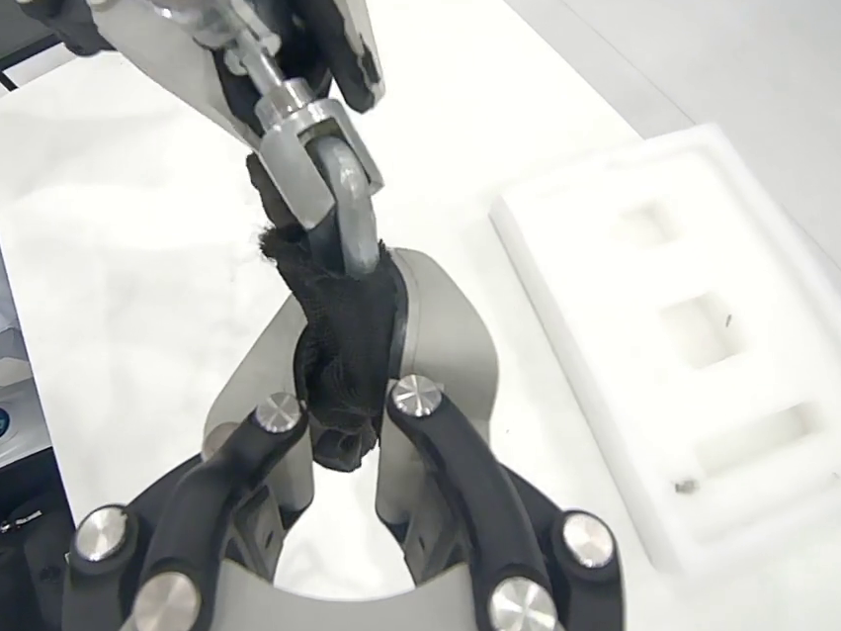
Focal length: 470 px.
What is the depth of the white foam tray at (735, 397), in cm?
34.4
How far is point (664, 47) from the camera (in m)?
1.190
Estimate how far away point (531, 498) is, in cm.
7.7
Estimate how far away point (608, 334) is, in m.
0.348
